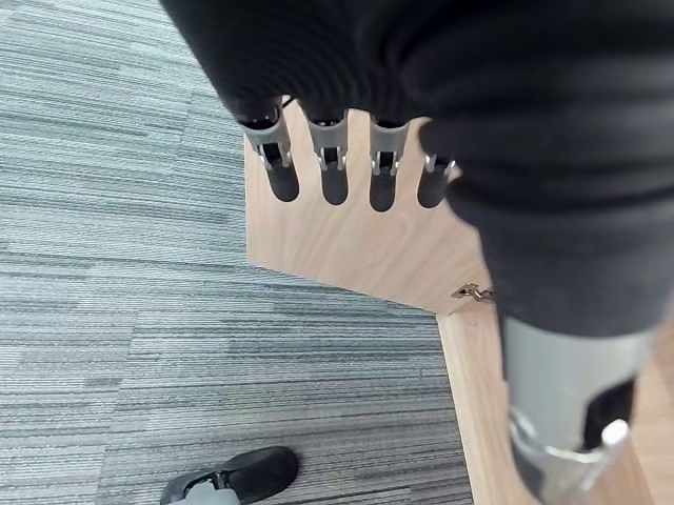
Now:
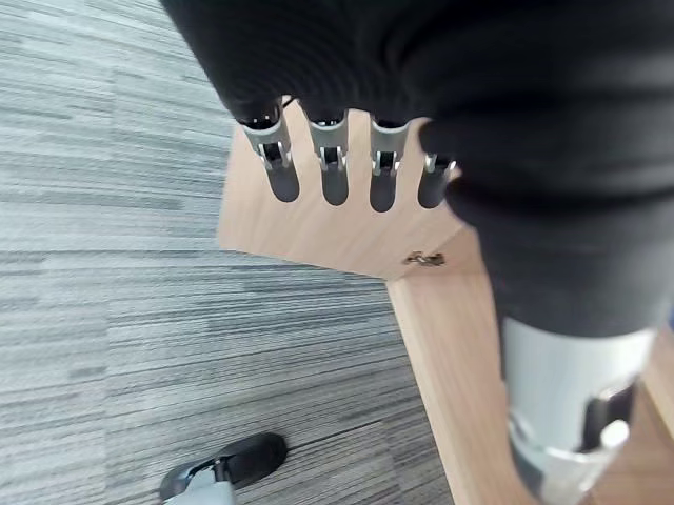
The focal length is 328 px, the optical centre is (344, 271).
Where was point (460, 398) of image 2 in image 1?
[519, 478]
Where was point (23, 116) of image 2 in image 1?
[98, 134]
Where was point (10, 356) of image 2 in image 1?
[39, 356]
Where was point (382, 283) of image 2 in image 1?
[431, 316]
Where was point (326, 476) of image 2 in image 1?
out of view
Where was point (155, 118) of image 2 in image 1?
[214, 136]
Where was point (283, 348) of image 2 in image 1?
[304, 381]
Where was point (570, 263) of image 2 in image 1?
on the gripper
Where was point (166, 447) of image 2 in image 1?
[160, 476]
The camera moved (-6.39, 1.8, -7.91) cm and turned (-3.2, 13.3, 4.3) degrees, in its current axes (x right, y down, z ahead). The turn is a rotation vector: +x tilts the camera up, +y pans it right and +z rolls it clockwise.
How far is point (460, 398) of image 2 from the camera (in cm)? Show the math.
Match in image 1: (519, 478)
Lens distortion: small
Without the rotation = (519, 478) rotated by (3.2, -13.3, -4.3) degrees = (439, 427)
Disparity in y = 427 − 398 = 29 px
Pixels from centre = 427 − 271 = 156 px
Depth = (focal length × move down − pixels from centre × move ahead) ÷ disparity = (328 × 1.8 − 156 × (-7.91)) ÷ 29 = (590.4 − (-1233.96)) ÷ 29 = 1824.36 ÷ 29 = 62.9 cm
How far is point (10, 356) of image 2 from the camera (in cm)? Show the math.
Match in image 1: (39, 356)
Lens distortion: small
Without the rotation = (39, 356) rotated by (3.2, -13.3, -4.3) degrees = (-128, 392)
Disparity in x = -128 − 10 = -138 px
Pixels from centre = -128 − 344 = -472 px
Depth = (focal length × move right − pixels from centre × move ahead) ÷ disparity = (328 × (-6.39) − (-472) × (-7.91)) ÷ (-138) = (-2095.92 − 3733.52) ÷ (-138) = -5829.44 ÷ (-138) = 42.2 cm
